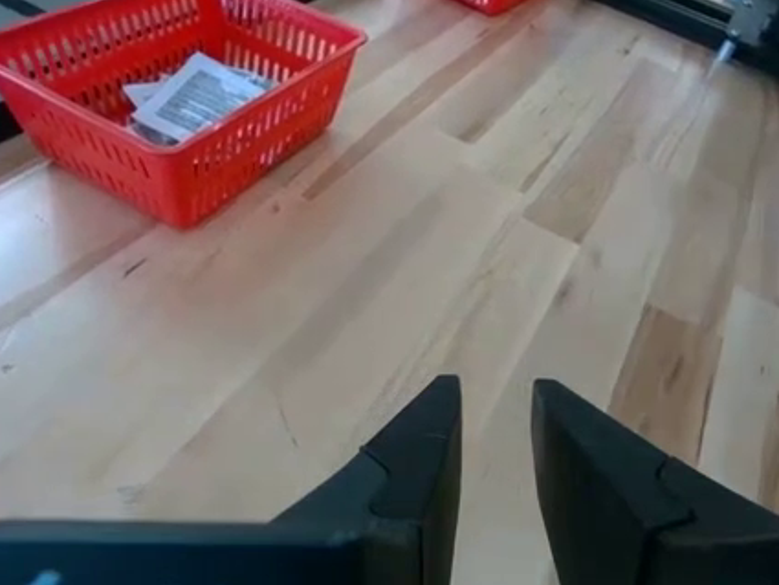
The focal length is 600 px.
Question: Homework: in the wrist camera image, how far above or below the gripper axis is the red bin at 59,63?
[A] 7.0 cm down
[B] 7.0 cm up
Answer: B

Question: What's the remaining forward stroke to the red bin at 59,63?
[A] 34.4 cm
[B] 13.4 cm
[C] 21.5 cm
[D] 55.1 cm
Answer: C

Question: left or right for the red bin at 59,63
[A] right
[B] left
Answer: B

